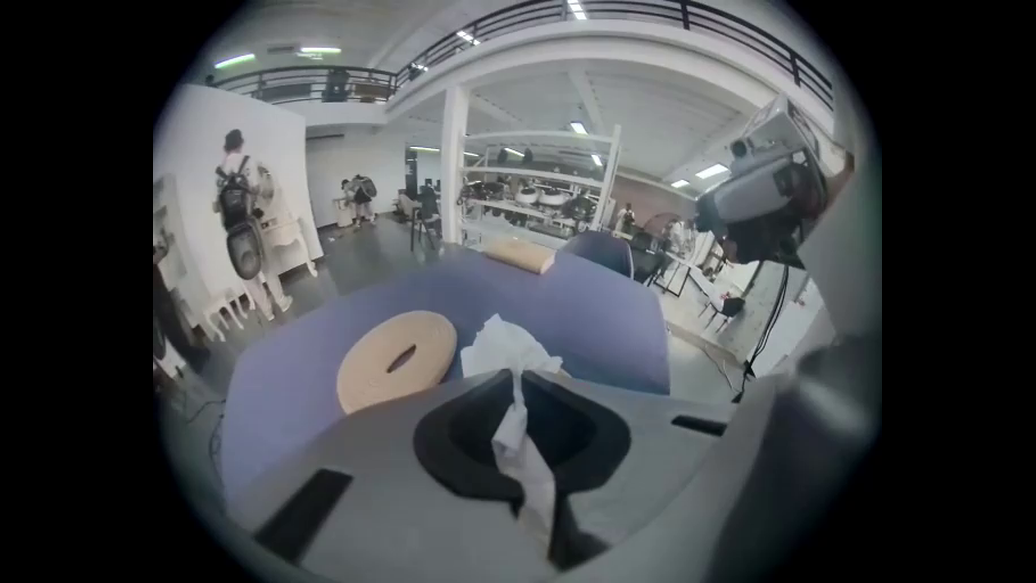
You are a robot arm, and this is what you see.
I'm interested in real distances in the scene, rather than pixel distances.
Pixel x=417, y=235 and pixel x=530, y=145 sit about 8.1 feet from each other.
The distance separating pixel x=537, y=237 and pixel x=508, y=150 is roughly 5.0 feet.
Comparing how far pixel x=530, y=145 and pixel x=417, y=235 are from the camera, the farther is pixel x=417, y=235.
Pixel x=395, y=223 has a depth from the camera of 11.7 feet.
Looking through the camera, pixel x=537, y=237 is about 8.2 feet away.
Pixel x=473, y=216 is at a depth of 10.0 feet.
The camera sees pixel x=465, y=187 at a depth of 7.6 feet.
